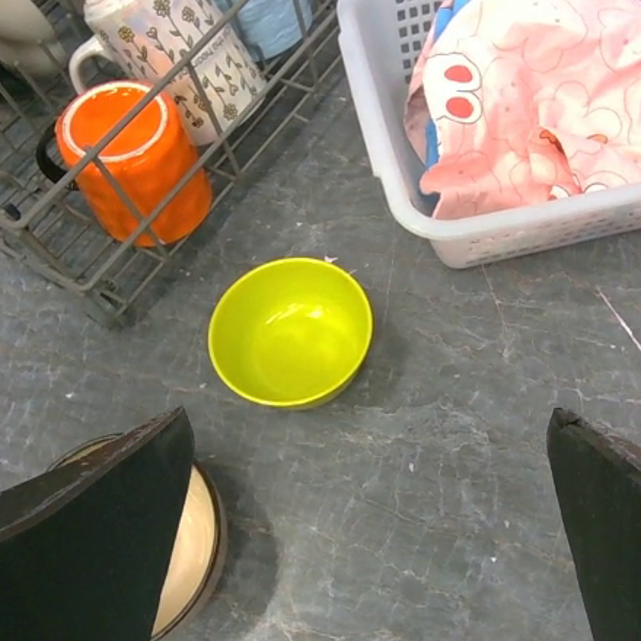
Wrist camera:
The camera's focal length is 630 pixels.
Projected onto the approach axis, the distance from the fingertips to the tan bowl at pixel [195, 561] comes to 5.9 centimeters.
In the left-right direction, the tan bowl at pixel [195, 561] is displaced from the claw by 10.6 centimeters to the left.
